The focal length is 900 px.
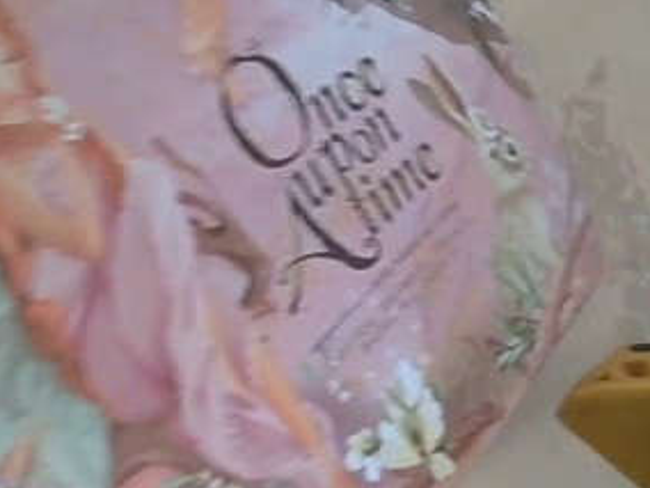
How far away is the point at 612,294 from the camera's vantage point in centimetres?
47.6

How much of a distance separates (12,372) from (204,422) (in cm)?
4.1

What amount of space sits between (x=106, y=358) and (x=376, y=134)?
101 millimetres

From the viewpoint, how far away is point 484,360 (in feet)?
0.820

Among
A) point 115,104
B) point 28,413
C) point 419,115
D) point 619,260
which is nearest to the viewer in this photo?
point 28,413

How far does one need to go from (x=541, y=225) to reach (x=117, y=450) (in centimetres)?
16.4

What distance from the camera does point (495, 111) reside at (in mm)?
280

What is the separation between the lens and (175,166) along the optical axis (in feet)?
0.633

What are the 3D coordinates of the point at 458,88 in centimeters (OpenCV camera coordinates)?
(4.0, -4.5, 26.9)

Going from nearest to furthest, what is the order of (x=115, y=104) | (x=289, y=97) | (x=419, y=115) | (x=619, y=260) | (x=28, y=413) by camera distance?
(x=28, y=413)
(x=115, y=104)
(x=289, y=97)
(x=419, y=115)
(x=619, y=260)

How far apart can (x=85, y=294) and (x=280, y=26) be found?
88 mm

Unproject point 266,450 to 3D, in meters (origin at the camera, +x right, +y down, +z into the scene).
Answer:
(-0.013, 0.045, 0.192)

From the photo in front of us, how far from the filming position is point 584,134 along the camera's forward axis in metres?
0.488

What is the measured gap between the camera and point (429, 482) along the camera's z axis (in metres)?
0.223

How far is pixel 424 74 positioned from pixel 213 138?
0.267 feet

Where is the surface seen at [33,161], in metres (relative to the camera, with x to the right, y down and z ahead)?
(-0.053, -0.015, 0.170)

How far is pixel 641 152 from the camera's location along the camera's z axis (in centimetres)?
53.4

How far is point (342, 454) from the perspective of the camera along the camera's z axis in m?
0.207

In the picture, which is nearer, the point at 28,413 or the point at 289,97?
the point at 28,413

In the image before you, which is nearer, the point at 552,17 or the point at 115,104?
the point at 115,104

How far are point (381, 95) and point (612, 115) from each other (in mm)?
313

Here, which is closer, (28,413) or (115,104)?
(28,413)

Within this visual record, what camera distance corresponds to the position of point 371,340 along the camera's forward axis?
222 mm
